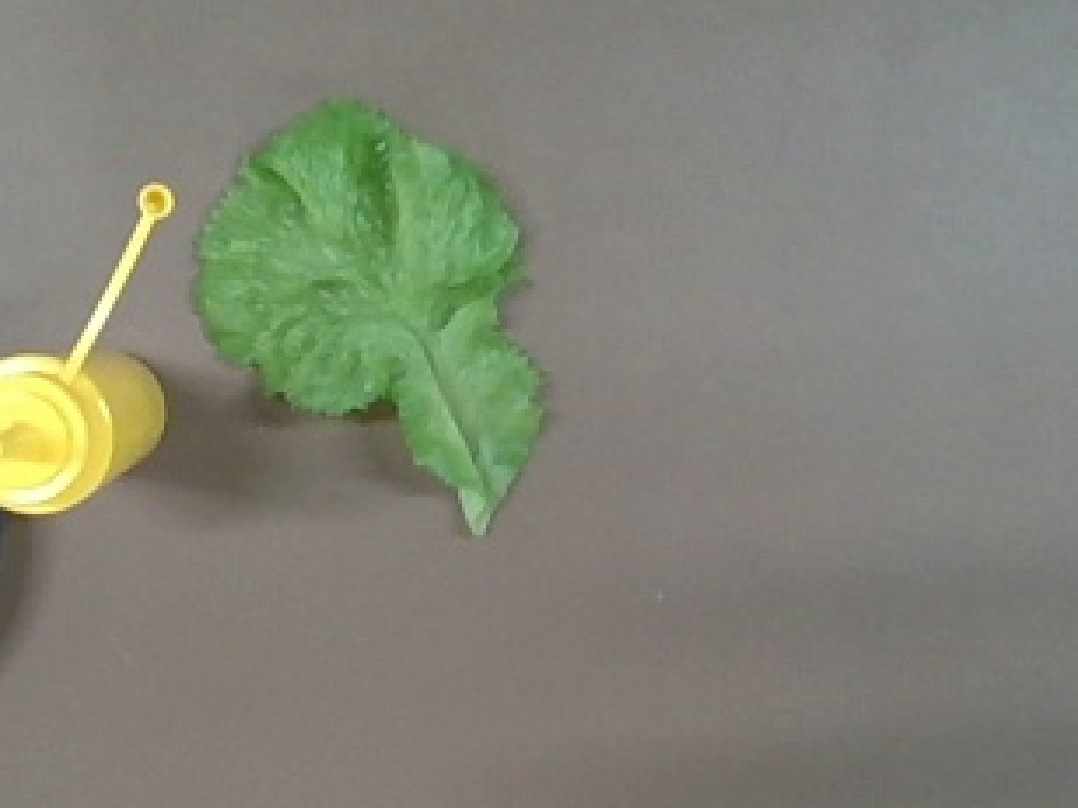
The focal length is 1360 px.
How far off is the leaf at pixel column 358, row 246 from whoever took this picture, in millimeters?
Roughly 511 mm.
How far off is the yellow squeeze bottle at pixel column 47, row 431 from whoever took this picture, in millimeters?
Roughly 395 mm.
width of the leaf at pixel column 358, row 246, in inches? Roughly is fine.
Roughly 6 in.
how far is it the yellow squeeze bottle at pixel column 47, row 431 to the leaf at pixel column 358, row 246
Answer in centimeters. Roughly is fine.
Roughly 17 cm.
